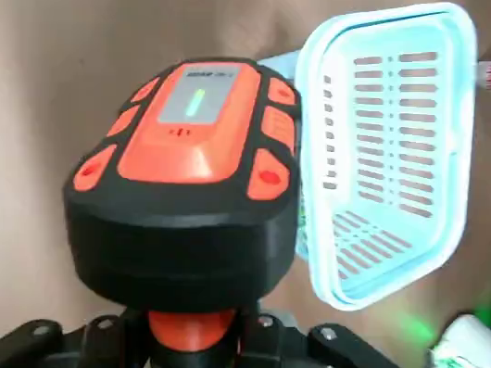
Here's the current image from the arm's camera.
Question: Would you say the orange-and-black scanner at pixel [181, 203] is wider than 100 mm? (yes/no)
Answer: no

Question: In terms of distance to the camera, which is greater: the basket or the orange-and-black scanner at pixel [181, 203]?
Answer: the basket

